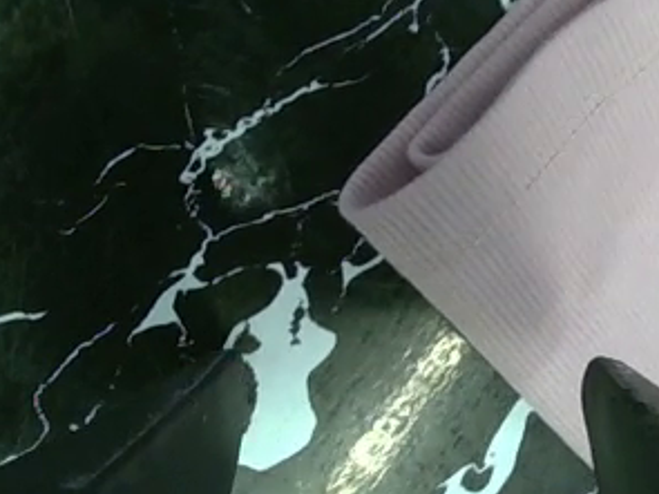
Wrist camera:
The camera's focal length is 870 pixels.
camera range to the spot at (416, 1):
0.144 m
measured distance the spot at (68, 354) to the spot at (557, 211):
0.088 m
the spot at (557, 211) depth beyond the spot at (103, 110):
0.023 m
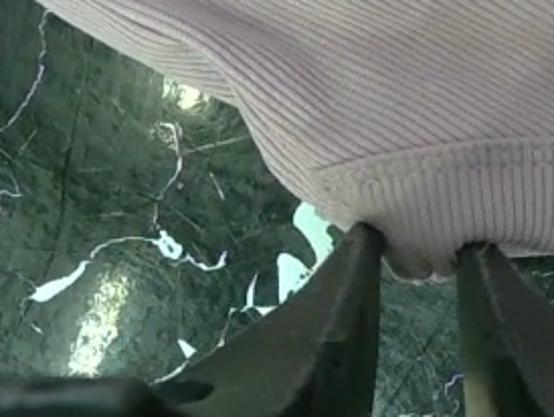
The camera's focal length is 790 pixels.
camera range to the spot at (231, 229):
0.167 m
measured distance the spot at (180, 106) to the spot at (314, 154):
0.031 m
